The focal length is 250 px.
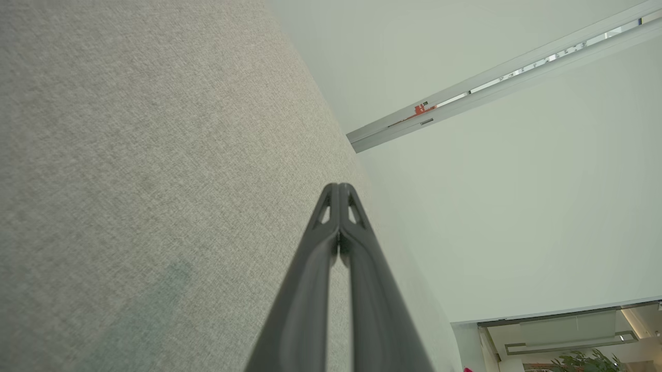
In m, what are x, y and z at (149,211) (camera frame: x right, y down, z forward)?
(-0.101, 0.020, 0.137)

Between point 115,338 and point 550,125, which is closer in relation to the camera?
point 115,338

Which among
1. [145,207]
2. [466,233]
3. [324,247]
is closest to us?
[324,247]

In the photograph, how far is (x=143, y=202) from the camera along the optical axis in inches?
5.32

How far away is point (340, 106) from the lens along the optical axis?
0.740m

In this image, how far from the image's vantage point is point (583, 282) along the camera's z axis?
2.793 ft

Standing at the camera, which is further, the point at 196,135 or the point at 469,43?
the point at 469,43

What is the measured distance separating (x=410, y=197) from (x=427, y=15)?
0.518m

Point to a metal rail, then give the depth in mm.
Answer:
(496,77), 623 mm

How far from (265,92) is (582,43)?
72.8 centimetres

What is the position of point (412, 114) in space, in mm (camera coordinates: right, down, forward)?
(227, -169, 712)

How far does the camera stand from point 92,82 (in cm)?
13.2

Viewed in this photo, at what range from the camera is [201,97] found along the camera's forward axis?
0.625ft

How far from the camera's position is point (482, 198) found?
78.8 centimetres

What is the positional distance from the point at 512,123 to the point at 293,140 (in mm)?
656

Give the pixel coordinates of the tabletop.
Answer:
(129,154)

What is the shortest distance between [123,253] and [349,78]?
670 mm

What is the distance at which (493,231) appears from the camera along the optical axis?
0.836 m

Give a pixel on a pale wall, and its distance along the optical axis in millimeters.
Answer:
(491, 206), 796 millimeters

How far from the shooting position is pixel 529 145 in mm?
681
